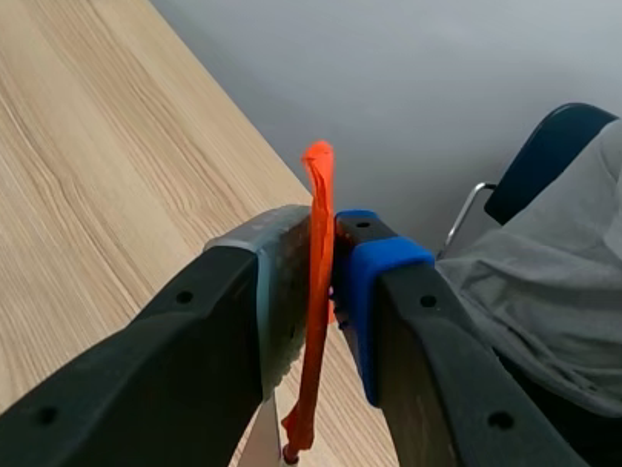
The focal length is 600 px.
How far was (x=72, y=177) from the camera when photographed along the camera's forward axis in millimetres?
532

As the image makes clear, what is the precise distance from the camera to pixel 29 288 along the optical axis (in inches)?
17.75

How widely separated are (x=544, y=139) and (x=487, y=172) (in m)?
0.186

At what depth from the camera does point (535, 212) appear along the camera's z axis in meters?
0.765

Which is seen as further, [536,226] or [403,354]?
[536,226]

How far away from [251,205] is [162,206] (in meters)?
0.082

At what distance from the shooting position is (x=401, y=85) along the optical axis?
0.924 metres

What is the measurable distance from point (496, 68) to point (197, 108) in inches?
18.90

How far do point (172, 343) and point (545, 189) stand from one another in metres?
0.777

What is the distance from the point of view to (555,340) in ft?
2.339

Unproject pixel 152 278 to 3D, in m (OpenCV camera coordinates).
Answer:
(-0.123, 0.035, 0.490)

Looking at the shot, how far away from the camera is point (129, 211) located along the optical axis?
1.731 ft

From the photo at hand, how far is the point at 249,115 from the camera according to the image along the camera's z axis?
0.990m

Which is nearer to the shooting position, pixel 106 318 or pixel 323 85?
pixel 106 318

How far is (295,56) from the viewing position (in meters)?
0.909

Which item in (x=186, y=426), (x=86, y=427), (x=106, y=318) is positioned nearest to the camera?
(x=86, y=427)

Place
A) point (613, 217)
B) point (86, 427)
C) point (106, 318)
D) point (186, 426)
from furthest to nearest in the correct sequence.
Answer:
point (613, 217) > point (106, 318) > point (186, 426) > point (86, 427)

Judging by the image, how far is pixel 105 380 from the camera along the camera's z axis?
0.071m

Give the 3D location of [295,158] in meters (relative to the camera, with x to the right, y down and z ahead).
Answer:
(-0.024, -0.128, 1.038)

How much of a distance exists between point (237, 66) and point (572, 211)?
1.763 feet

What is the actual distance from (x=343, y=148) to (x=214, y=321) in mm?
940

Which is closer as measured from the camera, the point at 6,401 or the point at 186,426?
the point at 186,426

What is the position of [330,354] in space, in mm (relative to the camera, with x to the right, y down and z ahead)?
(17, 98, 494)
